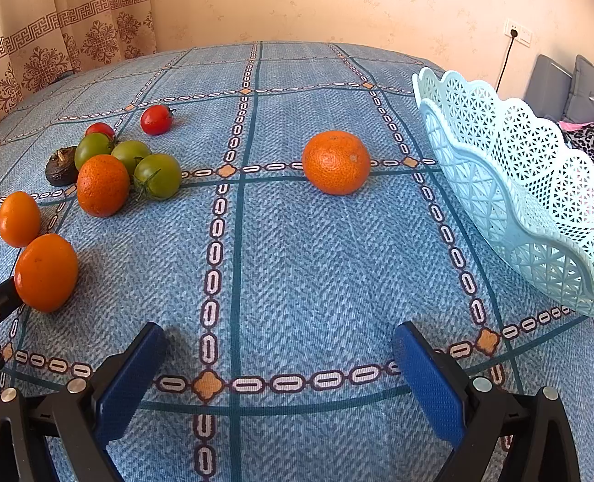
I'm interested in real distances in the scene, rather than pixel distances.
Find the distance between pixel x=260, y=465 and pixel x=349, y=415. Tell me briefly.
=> About 38 millimetres apart.
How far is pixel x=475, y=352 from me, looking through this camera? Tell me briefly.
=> Estimated at 102 millimetres.
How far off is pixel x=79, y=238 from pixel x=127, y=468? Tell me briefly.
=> Around 132 millimetres.
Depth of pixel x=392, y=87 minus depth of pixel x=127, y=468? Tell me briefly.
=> 198 millimetres more distance.
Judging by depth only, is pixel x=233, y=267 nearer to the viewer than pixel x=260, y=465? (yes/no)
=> no
